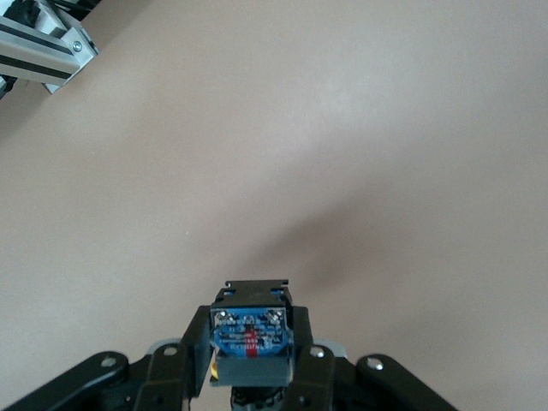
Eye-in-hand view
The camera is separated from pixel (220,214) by 40.3 cm.
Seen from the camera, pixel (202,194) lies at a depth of 40.2 cm.
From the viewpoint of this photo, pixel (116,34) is 38.2 cm away.
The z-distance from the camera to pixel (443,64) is 33.9 cm.
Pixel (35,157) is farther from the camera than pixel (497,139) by 8.0 cm.
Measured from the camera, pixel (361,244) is 38.5 cm away.
